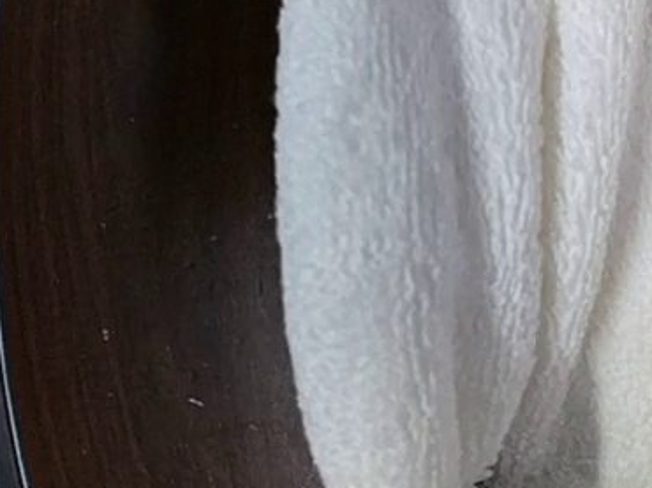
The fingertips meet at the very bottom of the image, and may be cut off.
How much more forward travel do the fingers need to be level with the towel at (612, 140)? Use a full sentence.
The gripper's remaining advance to be level with the towel at (612, 140) is 1.1 centimetres.

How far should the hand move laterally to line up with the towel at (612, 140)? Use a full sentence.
Taken left-right from the claw, the towel at (612, 140) is located 2.8 centimetres right.

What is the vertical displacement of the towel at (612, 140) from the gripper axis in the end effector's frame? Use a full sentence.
In the eye-in-hand camera, the up/down gap between the gripper's aim and the towel at (612, 140) is 5.8 centimetres up.

